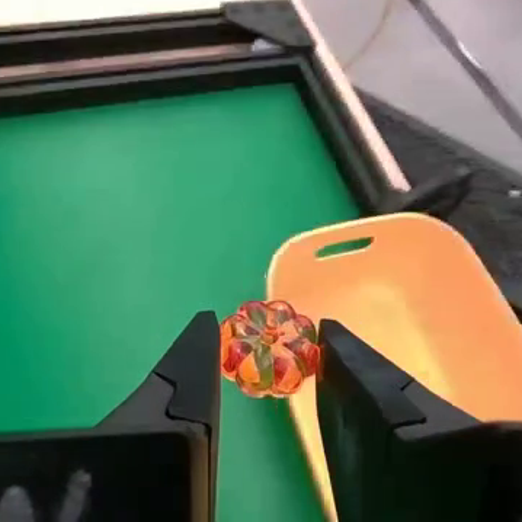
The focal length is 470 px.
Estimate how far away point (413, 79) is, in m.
1.67
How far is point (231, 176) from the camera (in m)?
0.31
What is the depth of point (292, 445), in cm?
23.0
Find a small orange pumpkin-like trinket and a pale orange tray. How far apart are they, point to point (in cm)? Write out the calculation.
Small orange pumpkin-like trinket: pixel (269, 349), depth ~ 9.7 cm
Pale orange tray: pixel (409, 290), depth ~ 25.8 cm
Offset in the image plane ~ 9.2 cm
Depth offset = 25.8 - 9.7 = 16.1 cm
Total distance = sqrt(offset in the image plane**2 + depth offset**2) = sqrt(9.2**2 + 16.1**2) = 18.5 cm
